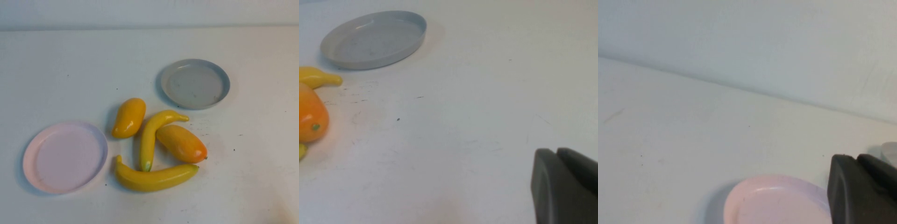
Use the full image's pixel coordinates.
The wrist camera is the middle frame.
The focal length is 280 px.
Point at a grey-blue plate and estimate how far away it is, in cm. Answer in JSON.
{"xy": [374, 39], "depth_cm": 50.0}
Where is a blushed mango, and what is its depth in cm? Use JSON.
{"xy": [310, 119], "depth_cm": 29.5}
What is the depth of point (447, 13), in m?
0.556
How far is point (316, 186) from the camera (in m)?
0.277
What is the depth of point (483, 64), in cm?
41.0
